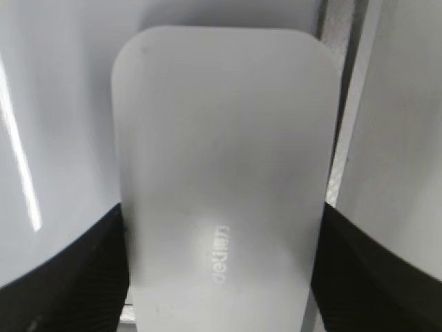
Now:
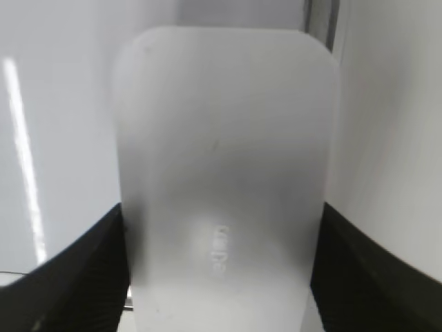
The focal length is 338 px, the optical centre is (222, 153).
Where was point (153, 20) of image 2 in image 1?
out of view
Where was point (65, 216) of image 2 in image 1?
[10, 226]
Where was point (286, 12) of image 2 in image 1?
out of view
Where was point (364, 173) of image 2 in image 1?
[399, 169]
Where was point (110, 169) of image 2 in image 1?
[61, 169]
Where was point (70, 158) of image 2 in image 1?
[5, 154]
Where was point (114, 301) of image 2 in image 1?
on the gripper
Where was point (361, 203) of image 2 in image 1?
[391, 207]
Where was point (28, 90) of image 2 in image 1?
out of view
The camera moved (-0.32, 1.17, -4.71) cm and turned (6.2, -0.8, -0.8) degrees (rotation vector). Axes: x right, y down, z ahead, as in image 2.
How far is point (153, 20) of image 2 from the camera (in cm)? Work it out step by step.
Same point in image 1: out of view, so can't triangulate
Estimated depth ≈ 15.7 cm
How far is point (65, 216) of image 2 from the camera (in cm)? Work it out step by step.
Same point in image 1: (10, 226)
Lens distortion: small
With the camera's turn undone = (10, 226) rotated by (-6.2, 0.8, 0.8) degrees = (9, 261)
Shift in x = 9 - 65 = -56 px
Pixels from centre = 9 - 222 = -213 px
Depth = (focal length · move right - pixels from centre · move ahead) / shift = (338 · (-0.32) - (-213) · (-4.71)) / (-56) = (-108.16 - 1003.23) / (-56) = -1111.39 / (-56) = 19.8 cm
